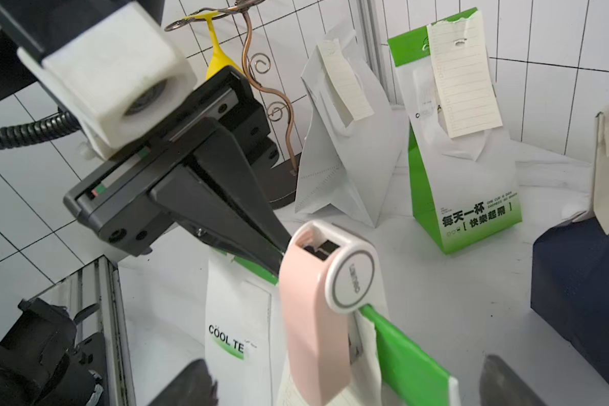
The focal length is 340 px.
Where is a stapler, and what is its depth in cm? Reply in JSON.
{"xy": [316, 326], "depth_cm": 12.7}
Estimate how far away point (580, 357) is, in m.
0.338
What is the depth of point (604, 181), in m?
0.231
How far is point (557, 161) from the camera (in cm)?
56.3
